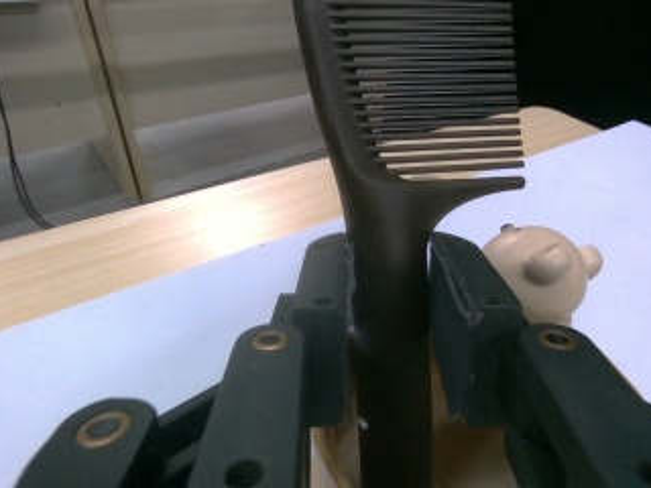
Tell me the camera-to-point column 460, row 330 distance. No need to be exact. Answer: 8 cm.
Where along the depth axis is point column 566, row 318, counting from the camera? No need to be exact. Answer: 10 cm.
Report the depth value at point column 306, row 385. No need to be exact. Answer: 6 cm.
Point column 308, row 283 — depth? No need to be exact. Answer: 8 cm.
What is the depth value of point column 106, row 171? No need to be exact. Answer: 152 cm.
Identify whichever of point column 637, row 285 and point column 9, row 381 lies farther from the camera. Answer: Point column 637, row 285.
